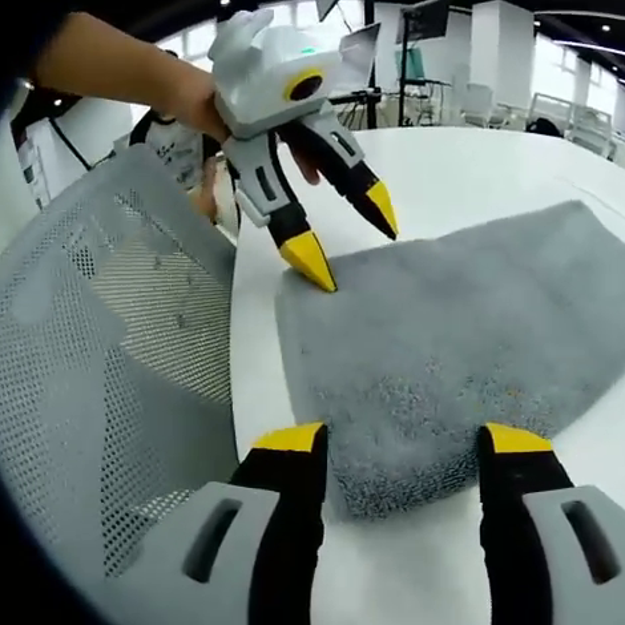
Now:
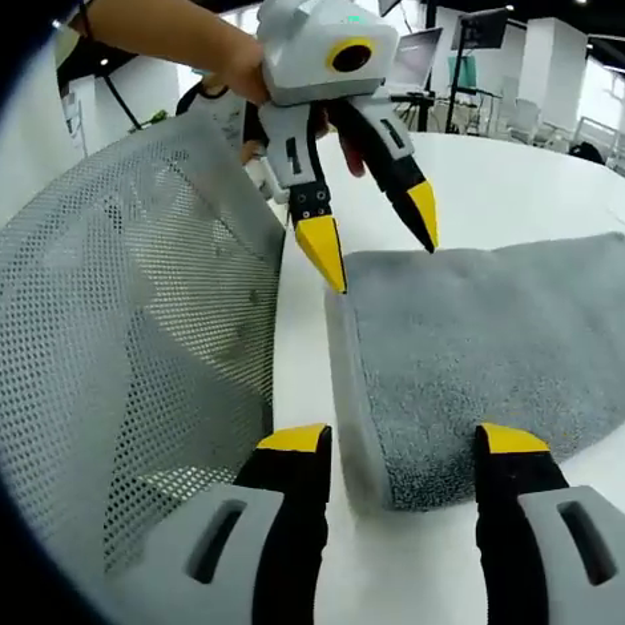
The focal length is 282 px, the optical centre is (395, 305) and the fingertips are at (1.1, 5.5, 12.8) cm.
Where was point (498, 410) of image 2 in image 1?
[451, 405]
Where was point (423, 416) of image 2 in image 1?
[371, 423]
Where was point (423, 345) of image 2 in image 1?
[372, 343]
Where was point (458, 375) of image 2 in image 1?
[404, 374]
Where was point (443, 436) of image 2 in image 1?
[392, 440]
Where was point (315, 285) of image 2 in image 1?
[267, 296]
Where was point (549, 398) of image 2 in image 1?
[509, 385]
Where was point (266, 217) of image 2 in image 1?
[217, 240]
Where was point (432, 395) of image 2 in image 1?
[378, 399]
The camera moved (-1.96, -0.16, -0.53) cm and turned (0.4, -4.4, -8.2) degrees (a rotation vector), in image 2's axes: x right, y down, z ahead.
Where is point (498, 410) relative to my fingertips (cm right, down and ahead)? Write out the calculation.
Same point in image 1: (451, 405)
Lens distortion: too large to triangulate
Estimated depth ≈ 14.1 cm
Right of the camera ≈ 5.7 cm
Down from the camera ≈ 5.8 cm
Offset = (right, down, depth) - fingertips = (5.7, 5.8, 14.1) - (1.1, 5.5, 12.8) = (4.6, 0.3, 1.3) cm
Between the fingers? maybe
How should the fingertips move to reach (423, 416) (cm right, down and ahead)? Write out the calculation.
Same point in image 1: (371, 423)
Lens distortion: too large to triangulate
Estimated depth ≈ 13.8 cm
Right of the camera ≈ 1.4 cm
Down from the camera ≈ 5.8 cm
Offset = (right, down, depth) - fingertips = (1.4, 5.8, 13.8) - (1.1, 5.5, 12.8) = (0.3, 0.3, 1.0) cm
Between the fingers? maybe
